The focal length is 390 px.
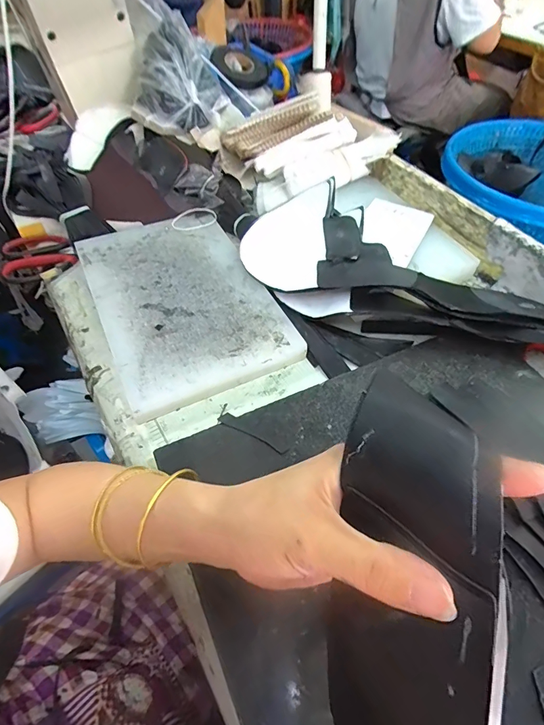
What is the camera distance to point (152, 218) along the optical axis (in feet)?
2.045

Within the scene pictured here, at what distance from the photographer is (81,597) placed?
0.457m

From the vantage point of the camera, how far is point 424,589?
0.141m

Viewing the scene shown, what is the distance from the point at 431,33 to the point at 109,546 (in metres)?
1.862

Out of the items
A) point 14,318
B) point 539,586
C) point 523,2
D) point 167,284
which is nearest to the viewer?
point 539,586

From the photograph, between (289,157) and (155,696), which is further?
(289,157)

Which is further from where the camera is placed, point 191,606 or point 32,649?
point 32,649

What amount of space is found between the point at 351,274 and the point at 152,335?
24.5 centimetres

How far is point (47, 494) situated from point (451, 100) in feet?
6.641

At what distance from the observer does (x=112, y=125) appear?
685 millimetres

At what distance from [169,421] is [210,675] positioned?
8.47 inches

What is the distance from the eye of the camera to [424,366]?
429mm

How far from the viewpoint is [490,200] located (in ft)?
3.820

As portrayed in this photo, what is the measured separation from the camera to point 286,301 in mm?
498

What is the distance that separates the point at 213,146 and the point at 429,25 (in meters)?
1.288

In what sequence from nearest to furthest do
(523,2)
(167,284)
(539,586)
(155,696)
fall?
(539,586)
(155,696)
(167,284)
(523,2)

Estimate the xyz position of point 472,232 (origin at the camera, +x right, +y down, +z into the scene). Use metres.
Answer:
(0.286, -0.185, 0.564)

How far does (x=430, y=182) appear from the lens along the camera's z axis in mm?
596

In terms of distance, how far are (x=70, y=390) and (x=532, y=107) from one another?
6.378ft

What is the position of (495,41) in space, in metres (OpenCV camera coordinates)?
(0.801, -1.152, 1.417)

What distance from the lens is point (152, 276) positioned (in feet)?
1.662

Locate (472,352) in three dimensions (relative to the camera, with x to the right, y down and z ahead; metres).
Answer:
(0.226, -0.011, 0.444)
